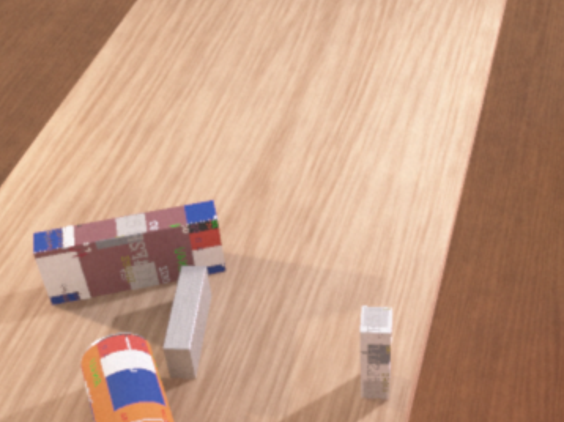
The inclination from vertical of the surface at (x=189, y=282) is 90 deg.
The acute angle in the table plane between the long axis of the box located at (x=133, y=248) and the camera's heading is 82 deg.
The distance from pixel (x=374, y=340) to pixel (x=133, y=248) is 28 cm.
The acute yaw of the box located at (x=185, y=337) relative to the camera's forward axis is 9 deg.
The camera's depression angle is 44 deg.
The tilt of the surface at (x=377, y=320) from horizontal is 0 deg.
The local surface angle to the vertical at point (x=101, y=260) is 0 deg.
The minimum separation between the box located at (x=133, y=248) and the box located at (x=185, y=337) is 2 cm.
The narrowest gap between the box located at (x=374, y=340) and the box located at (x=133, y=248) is 19 cm.
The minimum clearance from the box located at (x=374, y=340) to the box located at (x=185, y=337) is 16 cm.
